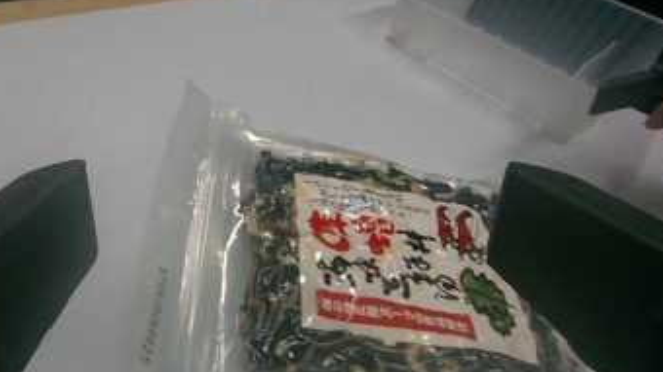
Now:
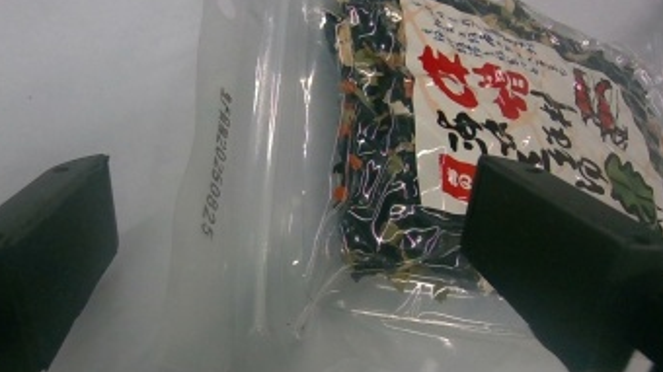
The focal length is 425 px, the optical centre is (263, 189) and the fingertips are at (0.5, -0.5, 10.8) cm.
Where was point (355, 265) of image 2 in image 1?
out of view
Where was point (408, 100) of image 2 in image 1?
[295, 253]
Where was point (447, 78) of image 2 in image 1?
[327, 232]
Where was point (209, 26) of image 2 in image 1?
[152, 226]
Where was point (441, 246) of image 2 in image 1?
[317, 356]
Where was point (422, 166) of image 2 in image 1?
[304, 299]
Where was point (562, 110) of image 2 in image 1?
[424, 240]
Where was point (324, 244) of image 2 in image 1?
[236, 361]
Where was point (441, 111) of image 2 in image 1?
[320, 257]
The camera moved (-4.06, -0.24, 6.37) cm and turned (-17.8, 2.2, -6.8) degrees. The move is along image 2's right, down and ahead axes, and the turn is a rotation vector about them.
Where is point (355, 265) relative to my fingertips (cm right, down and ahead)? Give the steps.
In image 1: out of view, so can't triangulate
Estimated depth ≈ 11.3 cm
Right of the camera = (x − centre x) × depth / focal length = (355 − 263) × 11.3 / 425 = 2.4 cm
Down from the camera = (y − centre y) × depth / focal length = (265 − 189) × 11.3 / 425 = 2.0 cm
Offset = (right, down, depth) − fingertips = (2.4, 2.0, 11.3) − (0.5, -0.5, 10.8) = (1.9, 2.5, 0.5) cm
Between the fingers? no
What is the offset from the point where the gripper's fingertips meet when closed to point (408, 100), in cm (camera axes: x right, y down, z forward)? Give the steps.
In image 1: (295, 253)
Lens distortion: small
With the camera's turn undone = (295, 253) rotated by (17.8, -2.2, 6.8) degrees = (279, 123)
Shift in x = 279 − 408 = -129 px
Pixels from centre = 279 − 263 = 16 px
Depth = (focal length × move right − pixels from centre × move ahead) / shift = (425 × (-4.06) − 16 × 6.37) / (-129) = (-1725.5 − 101.92) / (-129) = -1827.42 / (-129) = 14.2 cm
Right of the camera = (x − centre x) × depth / focal length = (408 − 263) × 14.2 / 425 = 4.8 cm
Down from the camera = (y − centre y) × depth / focal length = (100 − 189) × 14.2 / 425 = -3.0 cm
Offset = (right, down, depth) − fingertips = (4.8, -3.0, 14.2) − (0.5, -0.5, 10.8) = (4.3, -2.5, 3.4) cm
Between the fingers? no
